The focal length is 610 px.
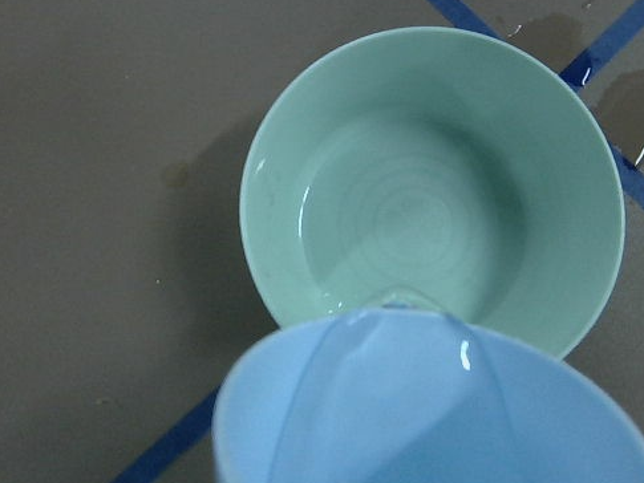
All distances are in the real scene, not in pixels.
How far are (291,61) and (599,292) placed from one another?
0.472 ft

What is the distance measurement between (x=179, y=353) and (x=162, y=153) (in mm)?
78

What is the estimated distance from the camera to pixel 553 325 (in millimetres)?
197

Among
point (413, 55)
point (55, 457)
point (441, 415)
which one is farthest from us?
point (55, 457)

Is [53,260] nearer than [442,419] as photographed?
No

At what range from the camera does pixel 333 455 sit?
0.156 meters

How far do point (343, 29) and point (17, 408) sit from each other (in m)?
0.191

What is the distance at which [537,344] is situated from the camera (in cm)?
19.8

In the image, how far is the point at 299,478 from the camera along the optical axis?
6.12 inches

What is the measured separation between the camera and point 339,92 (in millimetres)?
210

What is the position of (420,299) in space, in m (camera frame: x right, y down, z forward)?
(0.036, 0.021, 0.225)

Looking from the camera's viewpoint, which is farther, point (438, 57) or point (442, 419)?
point (438, 57)

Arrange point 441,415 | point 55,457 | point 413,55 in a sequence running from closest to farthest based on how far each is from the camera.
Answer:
point 441,415
point 413,55
point 55,457

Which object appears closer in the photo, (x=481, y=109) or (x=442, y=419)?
(x=442, y=419)

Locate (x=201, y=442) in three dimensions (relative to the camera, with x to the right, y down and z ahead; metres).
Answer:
(-0.043, 0.072, 0.226)

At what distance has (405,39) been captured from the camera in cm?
19.9

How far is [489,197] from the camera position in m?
0.229

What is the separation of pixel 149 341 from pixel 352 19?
0.492 feet

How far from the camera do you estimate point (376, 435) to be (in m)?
0.155

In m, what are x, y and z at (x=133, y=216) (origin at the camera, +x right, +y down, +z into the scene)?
(-0.073, -0.010, 0.238)

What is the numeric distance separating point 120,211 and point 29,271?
0.132ft

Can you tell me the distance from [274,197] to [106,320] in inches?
3.17

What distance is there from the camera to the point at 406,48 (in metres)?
0.203
